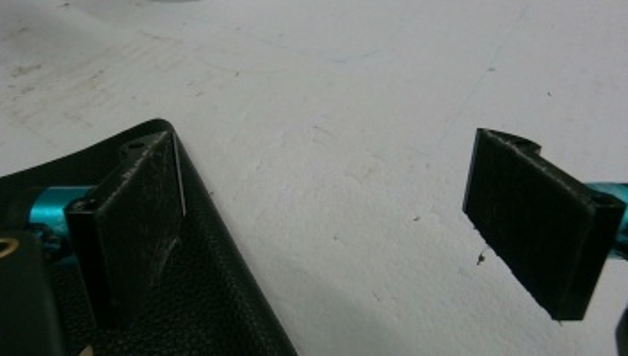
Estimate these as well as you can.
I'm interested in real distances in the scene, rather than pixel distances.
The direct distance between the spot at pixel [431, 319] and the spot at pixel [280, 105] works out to 14.7 cm.
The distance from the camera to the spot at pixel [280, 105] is 23.6 cm.
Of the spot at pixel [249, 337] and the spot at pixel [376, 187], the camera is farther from the spot at pixel [376, 187].
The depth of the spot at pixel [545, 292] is 8.4 cm.
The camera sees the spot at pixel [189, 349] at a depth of 12.2 cm.
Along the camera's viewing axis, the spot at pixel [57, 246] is 7.1 cm out.
